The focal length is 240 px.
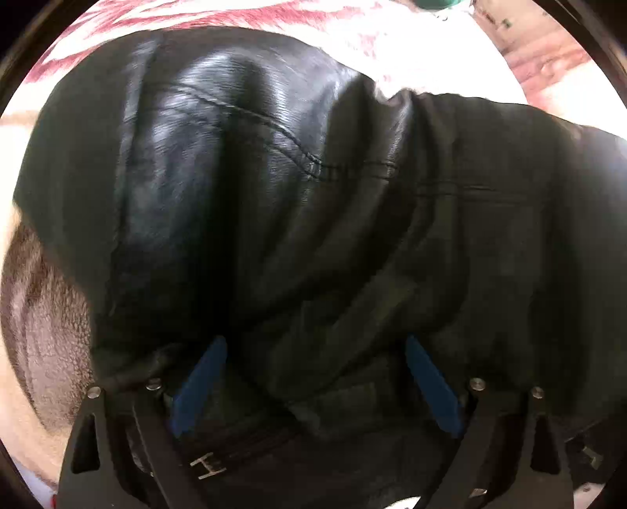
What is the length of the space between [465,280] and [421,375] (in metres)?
0.046

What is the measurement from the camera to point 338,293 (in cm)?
9.9

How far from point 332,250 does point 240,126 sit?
0.061 meters

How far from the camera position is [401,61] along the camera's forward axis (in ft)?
0.526

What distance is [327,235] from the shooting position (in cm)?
9.6

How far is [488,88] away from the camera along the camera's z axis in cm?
21.6

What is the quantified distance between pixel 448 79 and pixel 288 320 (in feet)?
0.957

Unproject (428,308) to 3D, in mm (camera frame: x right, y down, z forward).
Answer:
(49, 20, 96)

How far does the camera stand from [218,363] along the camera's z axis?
0.296ft

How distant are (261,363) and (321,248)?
5.6 cm

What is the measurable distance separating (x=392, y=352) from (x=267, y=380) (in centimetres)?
5.6

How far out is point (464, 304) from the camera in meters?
0.094

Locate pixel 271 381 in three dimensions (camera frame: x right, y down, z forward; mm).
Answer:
(-19, 52, 97)

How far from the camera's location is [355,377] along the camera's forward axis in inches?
3.84

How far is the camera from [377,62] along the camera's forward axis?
14.9 centimetres

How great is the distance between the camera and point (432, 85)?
6.71 inches

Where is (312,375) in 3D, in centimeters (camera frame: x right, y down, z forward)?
(-0.1, 4.8, 9.6)
